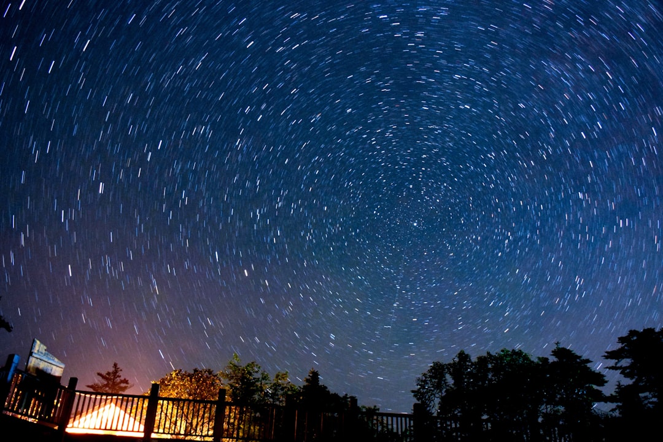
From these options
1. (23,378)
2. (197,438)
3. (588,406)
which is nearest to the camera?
(23,378)

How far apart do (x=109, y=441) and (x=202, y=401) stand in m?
2.44

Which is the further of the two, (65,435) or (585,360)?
(585,360)

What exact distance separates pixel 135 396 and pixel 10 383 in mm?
2960

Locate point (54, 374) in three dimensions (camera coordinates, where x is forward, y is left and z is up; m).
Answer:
(10.71, 7.04, -3.91)

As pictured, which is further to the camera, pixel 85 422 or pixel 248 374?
pixel 248 374

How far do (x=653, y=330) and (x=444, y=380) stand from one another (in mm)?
10885

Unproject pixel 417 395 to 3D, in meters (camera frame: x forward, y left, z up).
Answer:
(24.97, -5.11, -10.30)

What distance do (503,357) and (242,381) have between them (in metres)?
15.0

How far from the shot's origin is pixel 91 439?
1079 centimetres

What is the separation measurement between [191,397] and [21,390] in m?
15.8

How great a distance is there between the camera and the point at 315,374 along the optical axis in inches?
1095

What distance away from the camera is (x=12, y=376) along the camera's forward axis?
29.7 ft

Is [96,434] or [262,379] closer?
[96,434]

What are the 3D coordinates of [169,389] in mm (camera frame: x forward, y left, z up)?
(24359, 9379, -9733)

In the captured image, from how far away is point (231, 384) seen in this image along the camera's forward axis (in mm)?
24031

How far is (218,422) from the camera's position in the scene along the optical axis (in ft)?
36.7

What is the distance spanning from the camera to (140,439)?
430 inches

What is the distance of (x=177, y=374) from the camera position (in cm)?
2502

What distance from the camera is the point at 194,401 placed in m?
11.3

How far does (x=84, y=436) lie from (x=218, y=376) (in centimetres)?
1423

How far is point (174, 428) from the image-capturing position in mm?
11109

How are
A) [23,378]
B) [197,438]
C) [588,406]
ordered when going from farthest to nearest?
1. [588,406]
2. [197,438]
3. [23,378]
